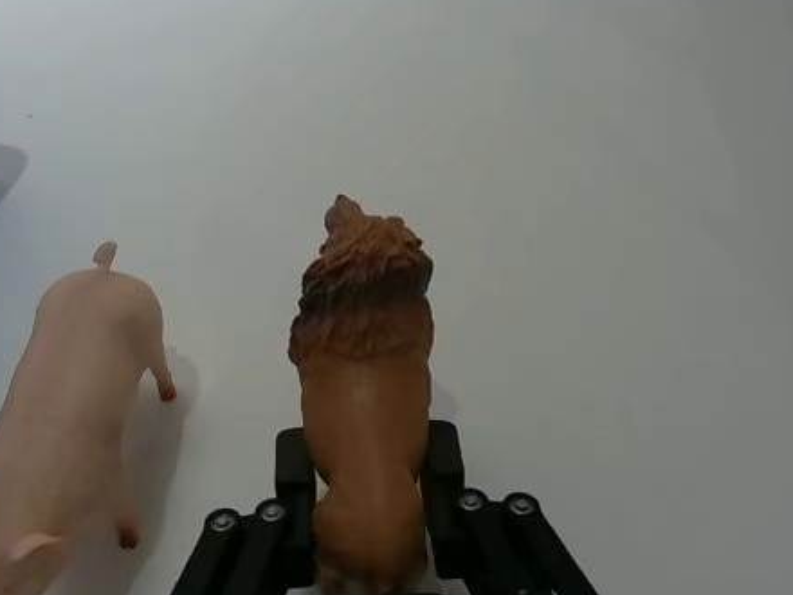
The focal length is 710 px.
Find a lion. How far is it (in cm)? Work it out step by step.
Pixel: (363, 357)
Opposite edges: (301, 394), (429, 399)
Apparent size = √((429 - 301)² + (399 - 394)²) = 128 px
Real size ≈ 2.8 cm
Distance = focal length × real size / apparent size = 710 × 2.8 / 128 = 15.5 cm
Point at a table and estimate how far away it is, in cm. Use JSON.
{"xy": [674, 197], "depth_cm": 27.0}
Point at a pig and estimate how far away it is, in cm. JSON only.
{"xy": [72, 422], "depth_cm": 15.4}
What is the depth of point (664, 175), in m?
0.280
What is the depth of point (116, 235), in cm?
26.2
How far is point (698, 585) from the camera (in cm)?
17.0
